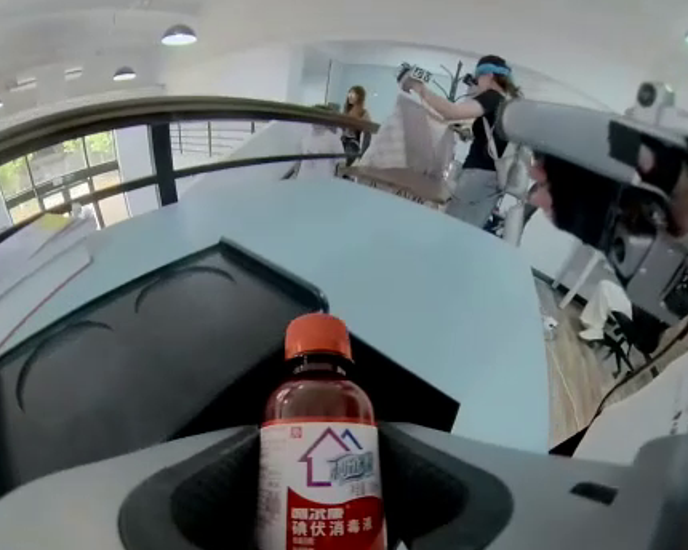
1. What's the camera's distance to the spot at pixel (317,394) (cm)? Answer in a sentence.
The distance between the lens and the spot at pixel (317,394) is 7.6 cm.
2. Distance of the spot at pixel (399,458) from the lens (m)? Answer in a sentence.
In camera coordinates, the spot at pixel (399,458) has a depth of 0.067 m.
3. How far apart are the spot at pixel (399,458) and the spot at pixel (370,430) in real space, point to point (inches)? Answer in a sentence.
The vector from the spot at pixel (399,458) to the spot at pixel (370,430) has a length of 0.5 in.
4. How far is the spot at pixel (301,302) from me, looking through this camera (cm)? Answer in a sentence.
From the lens, the spot at pixel (301,302) is about 17.1 cm away.
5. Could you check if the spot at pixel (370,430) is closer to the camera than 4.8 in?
yes
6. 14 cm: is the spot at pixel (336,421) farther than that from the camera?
no
